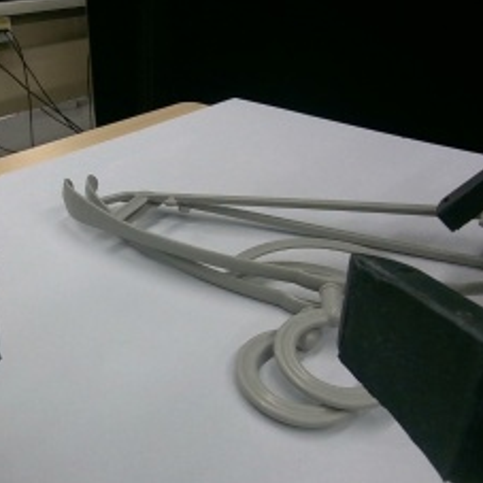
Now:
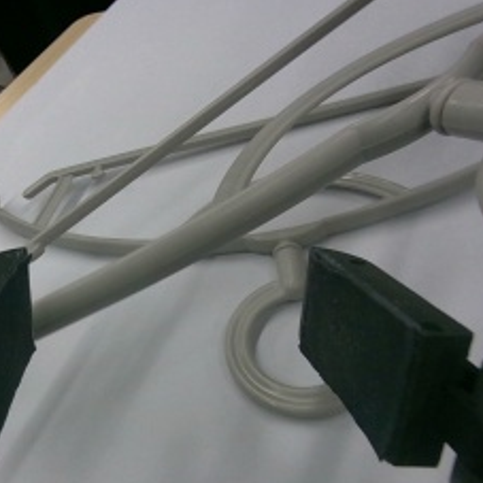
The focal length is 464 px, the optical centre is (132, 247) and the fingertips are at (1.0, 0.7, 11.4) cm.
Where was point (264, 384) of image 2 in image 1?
[270, 397]
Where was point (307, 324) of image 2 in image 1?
[347, 333]
